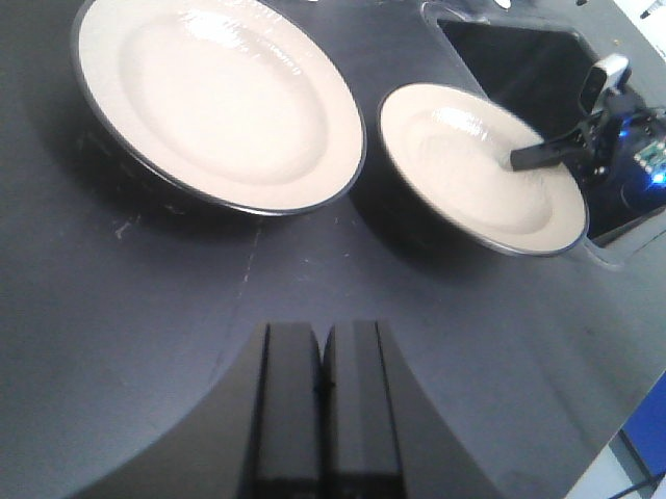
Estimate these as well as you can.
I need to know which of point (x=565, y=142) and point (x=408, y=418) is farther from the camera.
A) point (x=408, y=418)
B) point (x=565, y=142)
B)
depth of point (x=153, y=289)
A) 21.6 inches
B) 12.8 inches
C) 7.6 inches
B)
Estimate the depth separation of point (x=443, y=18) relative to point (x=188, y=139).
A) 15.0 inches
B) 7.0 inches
A)
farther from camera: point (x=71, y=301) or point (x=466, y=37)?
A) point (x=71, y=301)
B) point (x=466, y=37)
B)
